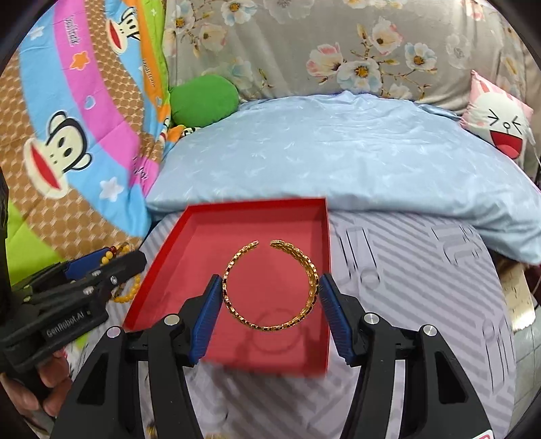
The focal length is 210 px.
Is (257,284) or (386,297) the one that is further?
(257,284)

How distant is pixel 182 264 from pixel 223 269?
0.079m

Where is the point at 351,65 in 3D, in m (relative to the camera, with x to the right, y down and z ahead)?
(0.372, -0.749, 0.702)

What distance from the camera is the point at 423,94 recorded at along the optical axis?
674 millimetres

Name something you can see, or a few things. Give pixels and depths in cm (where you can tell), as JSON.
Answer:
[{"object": "grey striped sheet", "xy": [405, 270], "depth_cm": 23.9}, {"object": "cartoon monkey blanket", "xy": [68, 142]}, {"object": "gold chain-link bangle", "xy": [233, 266]}]

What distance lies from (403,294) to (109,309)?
18.07 inches

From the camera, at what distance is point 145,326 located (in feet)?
0.761

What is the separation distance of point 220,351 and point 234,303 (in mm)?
68

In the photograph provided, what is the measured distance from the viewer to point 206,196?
390 mm

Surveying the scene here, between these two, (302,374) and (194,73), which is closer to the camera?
(302,374)

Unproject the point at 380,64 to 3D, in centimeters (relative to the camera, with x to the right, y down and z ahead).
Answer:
(50.5, -75.3, 64.6)

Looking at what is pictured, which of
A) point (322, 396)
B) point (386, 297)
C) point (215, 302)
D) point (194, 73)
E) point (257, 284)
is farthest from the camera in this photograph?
point (194, 73)

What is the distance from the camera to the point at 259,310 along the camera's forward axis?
0.243m

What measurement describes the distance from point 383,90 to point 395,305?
1.029 metres

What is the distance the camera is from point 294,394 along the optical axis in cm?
16.3

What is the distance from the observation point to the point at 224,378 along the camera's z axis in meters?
0.185

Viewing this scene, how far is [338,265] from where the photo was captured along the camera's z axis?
0.272 m

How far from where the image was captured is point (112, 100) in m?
0.390
